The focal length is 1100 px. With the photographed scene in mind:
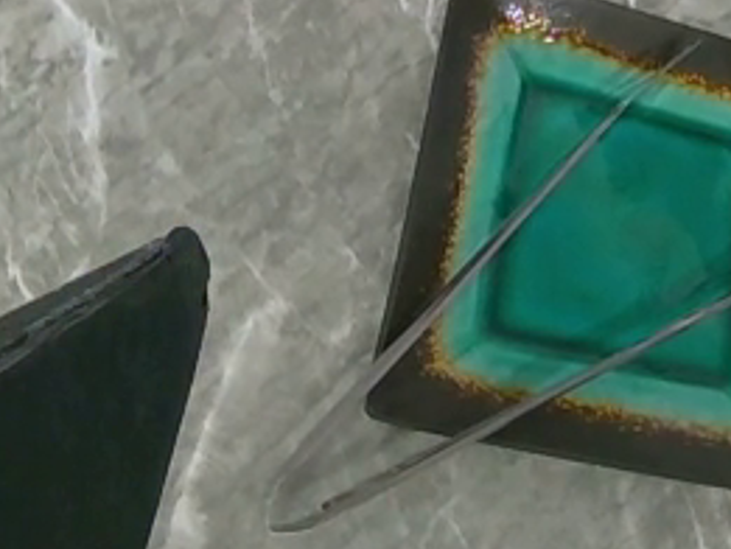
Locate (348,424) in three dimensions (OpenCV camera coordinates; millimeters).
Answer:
(-5, 60, 468)

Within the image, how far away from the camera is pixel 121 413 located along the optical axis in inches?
5.17

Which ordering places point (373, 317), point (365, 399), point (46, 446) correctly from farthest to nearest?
point (373, 317) > point (365, 399) > point (46, 446)

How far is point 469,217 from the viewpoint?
1.557ft

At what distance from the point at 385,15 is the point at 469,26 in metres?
0.04

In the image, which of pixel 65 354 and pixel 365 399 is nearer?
pixel 65 354

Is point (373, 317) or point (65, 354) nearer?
point (65, 354)

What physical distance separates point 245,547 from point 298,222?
130mm

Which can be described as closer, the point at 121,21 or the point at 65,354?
the point at 65,354

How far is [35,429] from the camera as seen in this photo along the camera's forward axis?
112mm

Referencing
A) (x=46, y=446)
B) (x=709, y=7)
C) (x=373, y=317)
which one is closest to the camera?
(x=46, y=446)

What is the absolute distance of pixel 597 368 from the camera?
1.542 feet

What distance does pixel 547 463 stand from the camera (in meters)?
0.48

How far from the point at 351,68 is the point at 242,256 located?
97mm

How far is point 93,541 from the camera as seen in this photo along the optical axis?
0.13 metres

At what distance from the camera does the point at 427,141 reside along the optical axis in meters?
0.47

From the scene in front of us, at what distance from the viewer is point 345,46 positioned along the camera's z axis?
0.49m

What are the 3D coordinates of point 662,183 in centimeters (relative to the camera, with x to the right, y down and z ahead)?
(13.8, -4.2, 49.8)

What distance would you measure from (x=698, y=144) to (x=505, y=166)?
0.324 feet

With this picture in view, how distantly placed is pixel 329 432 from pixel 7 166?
0.17 metres

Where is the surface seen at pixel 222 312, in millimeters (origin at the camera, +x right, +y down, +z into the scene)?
(-56, 14, 467)

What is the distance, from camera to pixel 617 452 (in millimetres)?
462

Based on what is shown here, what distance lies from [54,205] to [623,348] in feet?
0.80
